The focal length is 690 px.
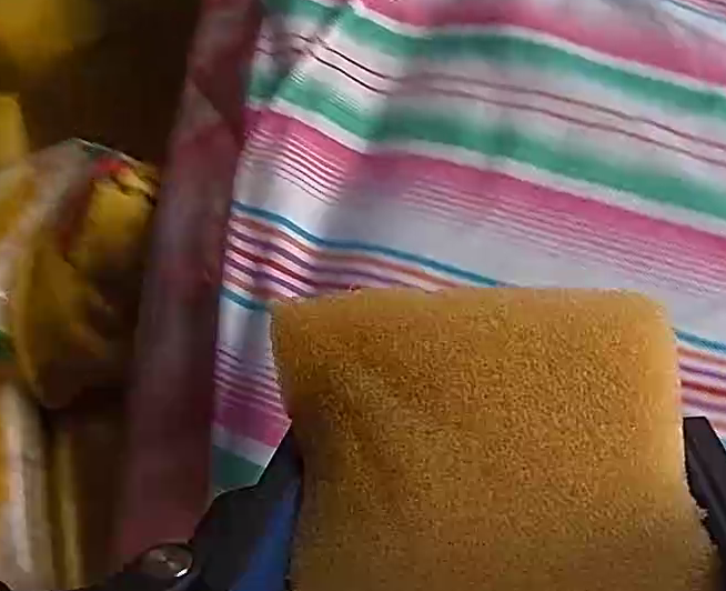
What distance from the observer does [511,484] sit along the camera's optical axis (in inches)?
3.56

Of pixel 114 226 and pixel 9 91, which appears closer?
pixel 114 226

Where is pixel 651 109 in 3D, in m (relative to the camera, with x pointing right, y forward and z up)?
(0.103, 0.224, 0.067)

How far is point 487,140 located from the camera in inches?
9.03

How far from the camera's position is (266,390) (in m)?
0.20

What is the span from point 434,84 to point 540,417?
183 mm

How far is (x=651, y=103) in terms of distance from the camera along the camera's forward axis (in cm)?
22.5

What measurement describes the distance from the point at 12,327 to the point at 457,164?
15.5cm

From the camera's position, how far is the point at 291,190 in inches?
9.34

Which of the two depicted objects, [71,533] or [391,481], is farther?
[71,533]

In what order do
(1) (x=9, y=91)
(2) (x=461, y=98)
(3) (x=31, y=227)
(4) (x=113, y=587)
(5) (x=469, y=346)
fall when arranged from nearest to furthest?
1. (4) (x=113, y=587)
2. (5) (x=469, y=346)
3. (3) (x=31, y=227)
4. (2) (x=461, y=98)
5. (1) (x=9, y=91)

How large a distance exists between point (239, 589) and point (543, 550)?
40mm

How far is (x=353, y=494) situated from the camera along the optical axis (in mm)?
96

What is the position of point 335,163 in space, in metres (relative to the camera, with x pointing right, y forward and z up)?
(-0.011, 0.245, 0.047)

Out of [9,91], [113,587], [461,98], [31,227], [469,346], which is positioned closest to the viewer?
[113,587]

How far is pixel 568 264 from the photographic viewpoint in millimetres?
203

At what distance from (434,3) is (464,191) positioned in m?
0.11

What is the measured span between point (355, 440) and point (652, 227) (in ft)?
0.48

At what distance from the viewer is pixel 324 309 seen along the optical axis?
10.9 cm

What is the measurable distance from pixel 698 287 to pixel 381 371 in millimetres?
135

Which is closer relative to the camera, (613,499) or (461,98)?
(613,499)

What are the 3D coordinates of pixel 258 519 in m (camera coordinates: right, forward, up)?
(-0.015, 0.091, -0.031)

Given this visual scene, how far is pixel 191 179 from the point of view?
0.20 metres
